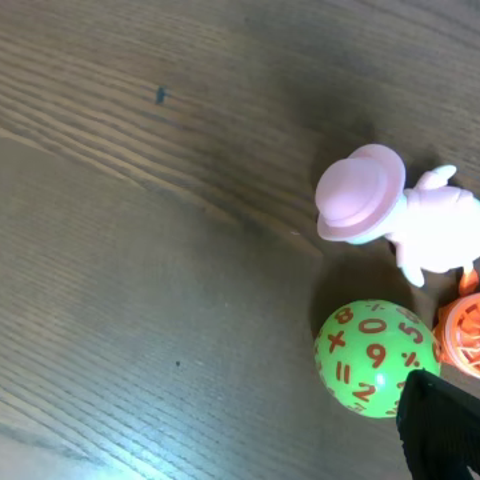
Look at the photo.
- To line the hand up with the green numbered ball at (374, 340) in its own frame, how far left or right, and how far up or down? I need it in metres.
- right by 0.100 m; down by 0.074 m
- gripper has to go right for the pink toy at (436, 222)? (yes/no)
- yes
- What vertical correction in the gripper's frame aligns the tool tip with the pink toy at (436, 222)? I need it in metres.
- down by 0.031 m
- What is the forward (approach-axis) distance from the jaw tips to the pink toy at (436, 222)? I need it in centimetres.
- approx. 16.6 cm
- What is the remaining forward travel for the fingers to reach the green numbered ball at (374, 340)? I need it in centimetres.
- approx. 10.9 cm
